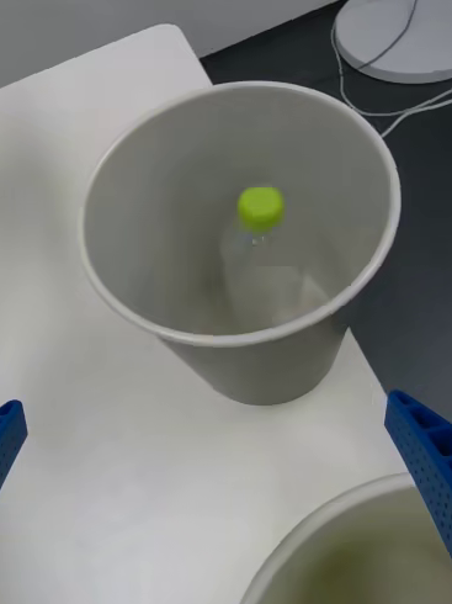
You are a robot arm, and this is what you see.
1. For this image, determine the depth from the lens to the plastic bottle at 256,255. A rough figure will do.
The depth of the plastic bottle at 256,255 is 370 millimetres.
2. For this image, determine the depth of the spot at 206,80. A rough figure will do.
The depth of the spot at 206,80 is 702 millimetres.
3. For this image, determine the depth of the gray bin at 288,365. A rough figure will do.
The depth of the gray bin at 288,365 is 335 millimetres.
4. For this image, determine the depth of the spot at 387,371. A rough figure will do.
The depth of the spot at 387,371 is 1186 millimetres.
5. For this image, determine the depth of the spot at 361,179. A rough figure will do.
The depth of the spot at 361,179 is 338 millimetres.
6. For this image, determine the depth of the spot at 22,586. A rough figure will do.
The depth of the spot at 22,586 is 441 millimetres.
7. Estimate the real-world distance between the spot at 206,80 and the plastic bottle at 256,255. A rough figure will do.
The distance separating the spot at 206,80 and the plastic bottle at 256,255 is roughly 446 millimetres.
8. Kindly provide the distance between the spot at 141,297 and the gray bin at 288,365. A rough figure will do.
Measured point to point, the spot at 141,297 and the gray bin at 288,365 are 125 millimetres apart.
